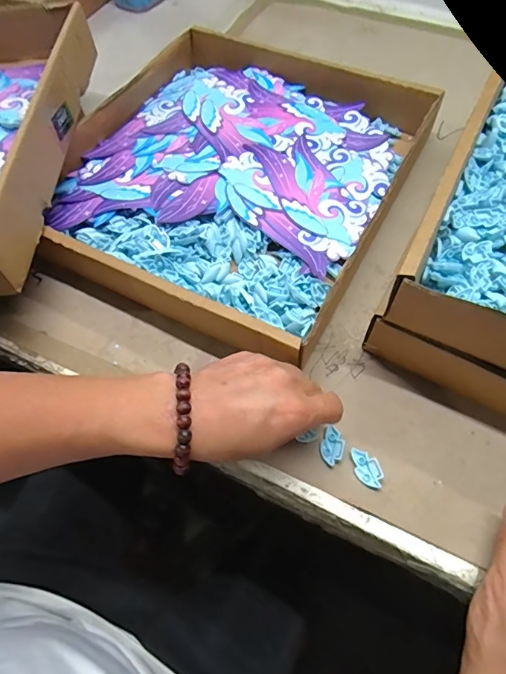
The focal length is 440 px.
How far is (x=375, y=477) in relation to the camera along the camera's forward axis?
0.34 metres

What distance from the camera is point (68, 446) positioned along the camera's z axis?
10.80 inches

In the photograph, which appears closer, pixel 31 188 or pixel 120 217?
pixel 31 188

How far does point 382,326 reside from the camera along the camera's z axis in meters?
0.35

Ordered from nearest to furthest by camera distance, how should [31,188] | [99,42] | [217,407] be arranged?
[217,407] → [31,188] → [99,42]

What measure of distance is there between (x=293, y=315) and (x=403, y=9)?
2.052 ft

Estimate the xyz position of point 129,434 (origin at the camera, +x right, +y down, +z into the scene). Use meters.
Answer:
(-0.075, 0.059, 0.269)

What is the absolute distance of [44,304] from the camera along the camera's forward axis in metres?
0.44

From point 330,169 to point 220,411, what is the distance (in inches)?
13.01

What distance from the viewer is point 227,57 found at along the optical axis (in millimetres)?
585

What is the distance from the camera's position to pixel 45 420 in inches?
10.46

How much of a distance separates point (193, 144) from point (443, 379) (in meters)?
0.37

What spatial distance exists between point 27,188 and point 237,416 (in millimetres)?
273

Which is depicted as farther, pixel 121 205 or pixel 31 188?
pixel 121 205

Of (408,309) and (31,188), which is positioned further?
(31,188)

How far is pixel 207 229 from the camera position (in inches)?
17.56

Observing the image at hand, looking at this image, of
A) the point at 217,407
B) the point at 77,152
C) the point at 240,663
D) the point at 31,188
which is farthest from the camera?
the point at 77,152

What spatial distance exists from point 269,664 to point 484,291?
1.353ft

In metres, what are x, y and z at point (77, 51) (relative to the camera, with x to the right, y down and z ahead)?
(-0.198, -0.322, 0.496)

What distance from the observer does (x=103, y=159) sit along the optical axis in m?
0.50

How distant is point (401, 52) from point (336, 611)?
37.06 inches

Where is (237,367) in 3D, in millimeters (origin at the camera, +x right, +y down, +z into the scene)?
(-11, 21, 300)

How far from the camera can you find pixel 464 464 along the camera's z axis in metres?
0.35
